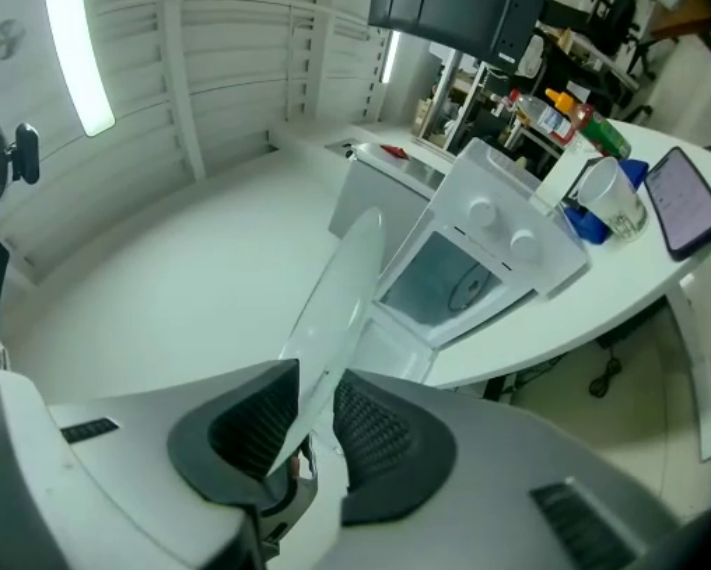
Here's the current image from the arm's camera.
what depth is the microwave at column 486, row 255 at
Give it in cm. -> 35.7 cm
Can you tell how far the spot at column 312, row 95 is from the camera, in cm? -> 186.3 cm
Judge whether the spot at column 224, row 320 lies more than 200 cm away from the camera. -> No
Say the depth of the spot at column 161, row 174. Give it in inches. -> 47.1 in
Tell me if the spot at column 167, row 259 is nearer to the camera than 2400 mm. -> Yes
